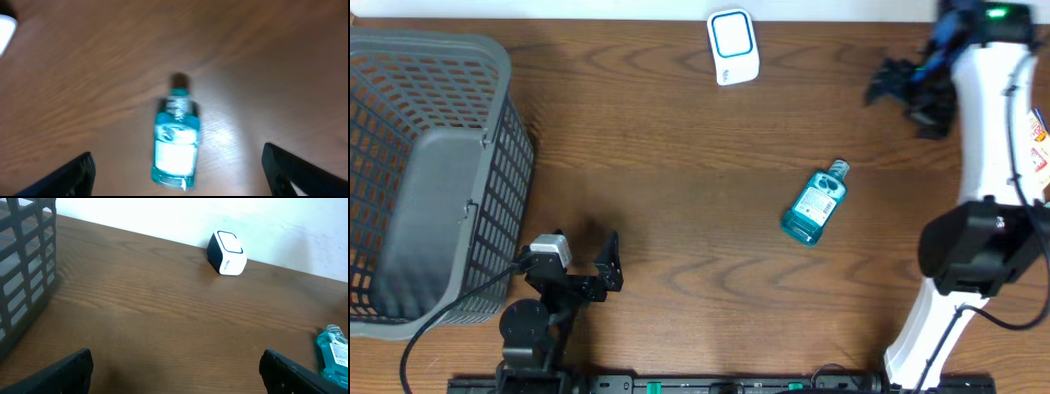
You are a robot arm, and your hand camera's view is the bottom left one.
Suppose you drive the end effector forward by 4 inches. Would you still come up short of the bottle located at (x=332, y=353)? Write 1 for yes and 0 for no. Answer: 1
Q: how far are the fingertips from the scanner located at (x=226, y=252), in inches? No need to be exact. Answer: 17 inches
Estimate the left/right move needed to align the gripper with the bottle located at (x=332, y=353). (in inches) No need to be exact. Answer: right 11 inches
